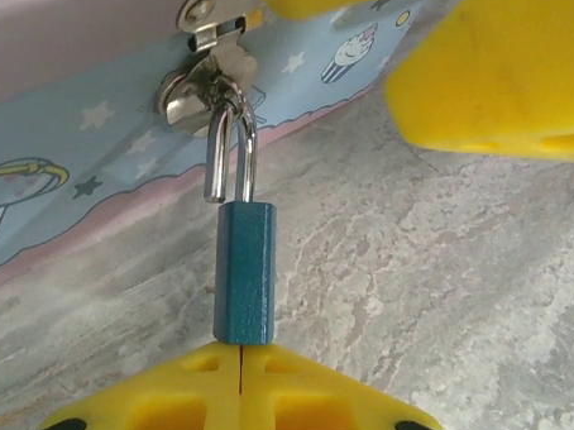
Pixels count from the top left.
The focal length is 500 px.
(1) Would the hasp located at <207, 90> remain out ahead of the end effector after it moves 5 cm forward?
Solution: No.
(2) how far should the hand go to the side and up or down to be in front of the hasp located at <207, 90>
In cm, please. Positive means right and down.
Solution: -0.5, -4.7
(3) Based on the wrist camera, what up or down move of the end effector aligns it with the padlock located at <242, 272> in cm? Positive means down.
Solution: -1.8
